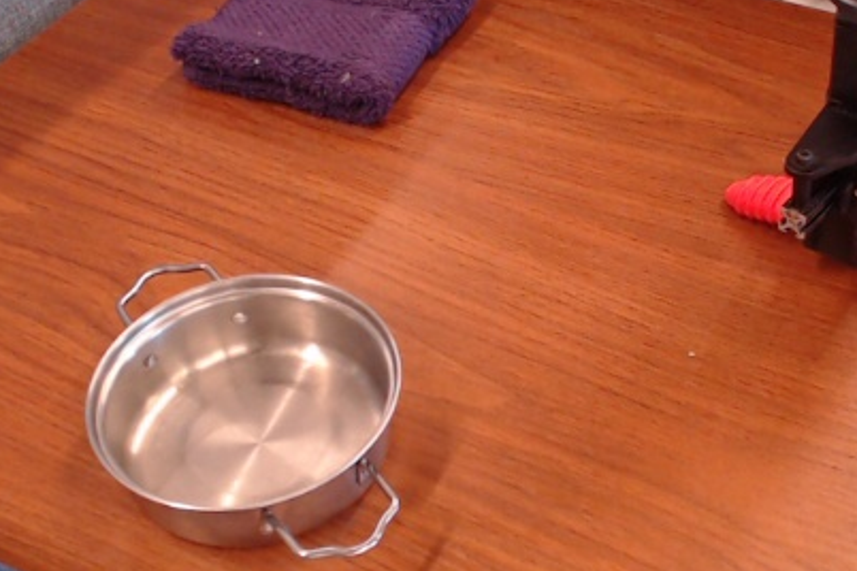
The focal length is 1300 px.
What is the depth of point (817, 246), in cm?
47.4
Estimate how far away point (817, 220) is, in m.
0.43
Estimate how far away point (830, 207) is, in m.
0.43
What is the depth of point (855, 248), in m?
0.45
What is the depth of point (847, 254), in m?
0.47
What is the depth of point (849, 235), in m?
0.46
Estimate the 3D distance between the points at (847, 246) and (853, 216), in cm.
2.5
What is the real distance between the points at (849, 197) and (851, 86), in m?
0.04
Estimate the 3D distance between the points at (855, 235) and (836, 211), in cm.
1.1
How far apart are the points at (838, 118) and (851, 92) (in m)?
0.009
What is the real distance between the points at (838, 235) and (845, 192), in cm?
2.9
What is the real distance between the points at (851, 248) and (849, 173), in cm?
4.0
